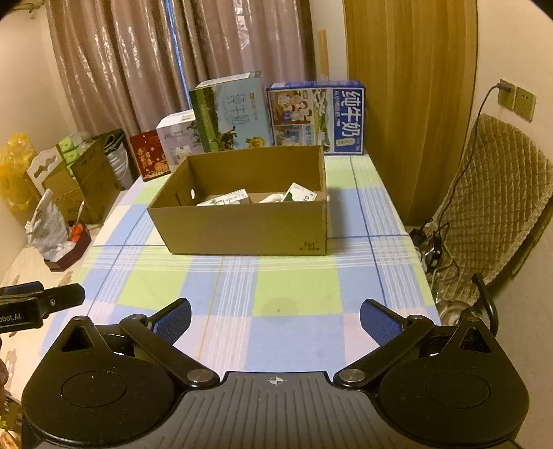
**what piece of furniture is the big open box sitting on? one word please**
table

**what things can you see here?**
there's an open cardboard box with small white items in it, several printed boxes behind it, a checked tablecloth, curtains, some cables and black gripper parts.

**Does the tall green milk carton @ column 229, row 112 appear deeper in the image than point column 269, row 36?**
no

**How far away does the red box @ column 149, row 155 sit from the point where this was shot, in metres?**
0.74

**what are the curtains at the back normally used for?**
they're used to cover a window and block light or give privacy.

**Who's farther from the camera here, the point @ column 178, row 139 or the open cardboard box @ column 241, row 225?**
point @ column 178, row 139

